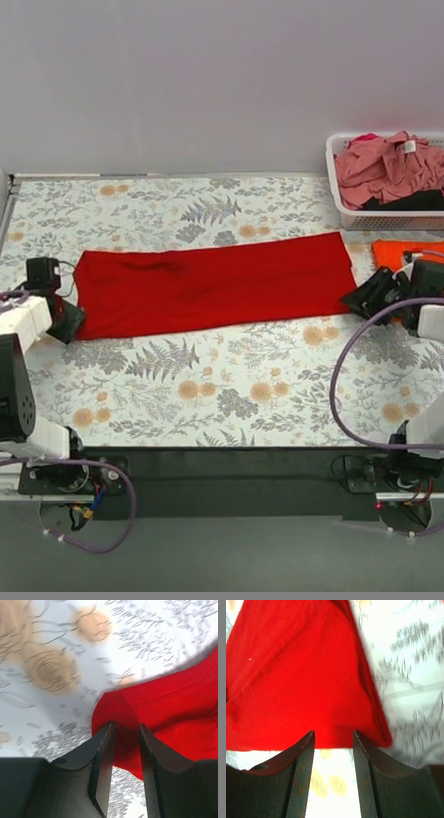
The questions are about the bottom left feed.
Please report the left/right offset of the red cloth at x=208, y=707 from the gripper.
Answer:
right by 0.069 m
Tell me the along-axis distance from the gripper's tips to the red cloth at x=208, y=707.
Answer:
0.018 m
